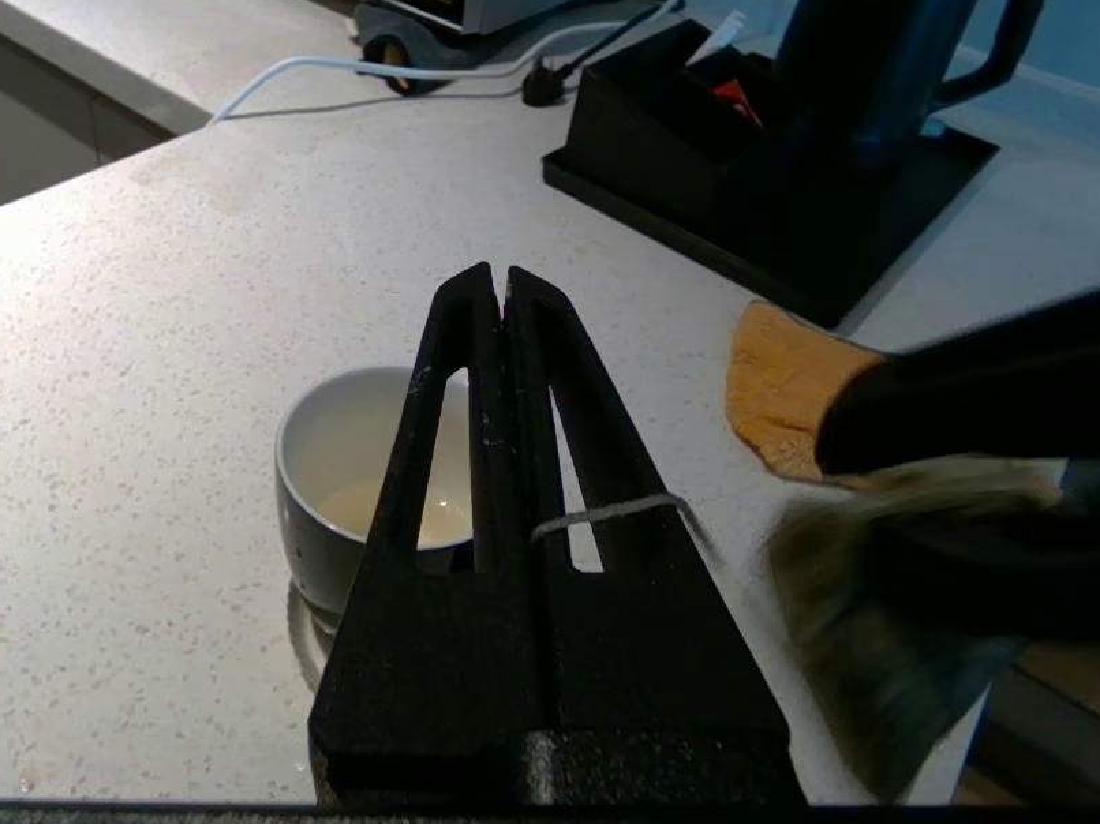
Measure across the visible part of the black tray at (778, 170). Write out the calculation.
Physical span ≈ 27.2 cm
Edge pixels: (585, 74), (915, 239)
Apparent span = √((915 - 585)² + (239 - 74)²) = 369 px
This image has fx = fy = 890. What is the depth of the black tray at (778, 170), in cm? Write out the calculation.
Depth = focal length · physical span / apparent span = 890 · 27.2 / 369 = 65.6 cm
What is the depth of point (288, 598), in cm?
38.3
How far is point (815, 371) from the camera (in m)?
0.510
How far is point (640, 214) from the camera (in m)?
0.620
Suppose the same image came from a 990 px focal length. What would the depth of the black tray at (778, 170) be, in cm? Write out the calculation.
Depth = focal length · physical span / apparent span = 990 · 27.2 / 369 = 73.0 cm
